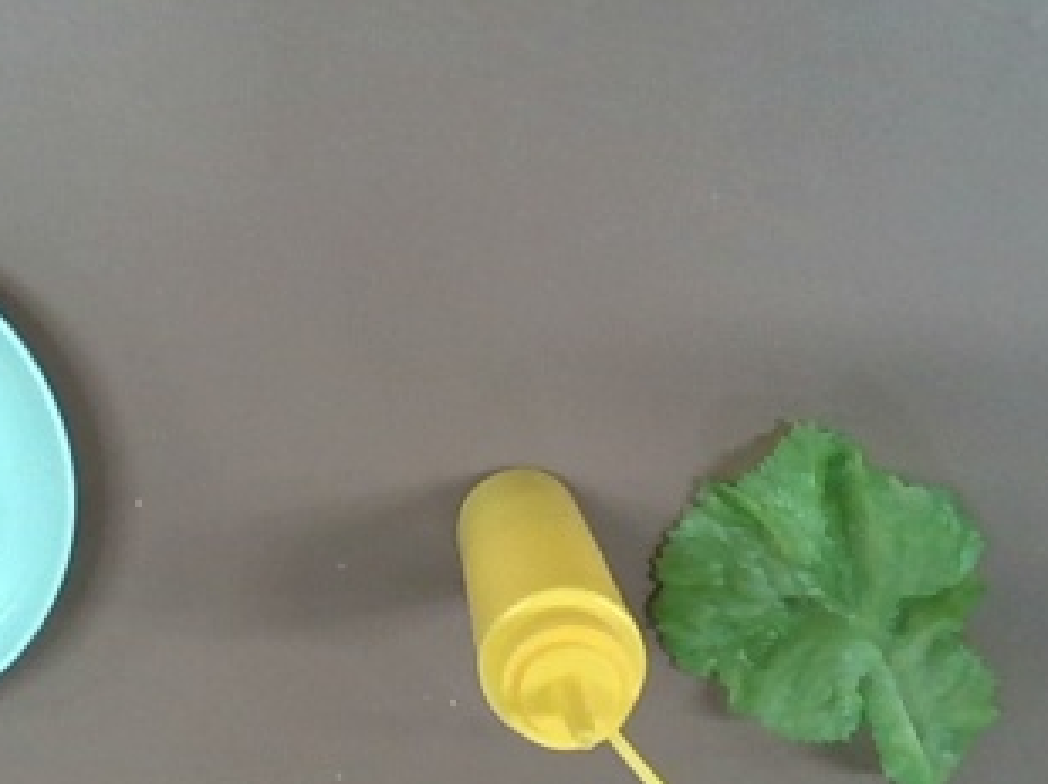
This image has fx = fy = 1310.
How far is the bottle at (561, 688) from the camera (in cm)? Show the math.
True size: about 4.7 cm
Edge pixels: (497, 718), (648, 649)
Apparent size = sqrt((648 - 497)^2 + (718 - 649)^2) = 166 px
Distance = focal length * true size / apparent size = 1310 * 4.7 / 166 = 37.1 cm
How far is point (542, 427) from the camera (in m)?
0.49
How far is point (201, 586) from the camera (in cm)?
51.1
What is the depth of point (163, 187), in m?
0.47
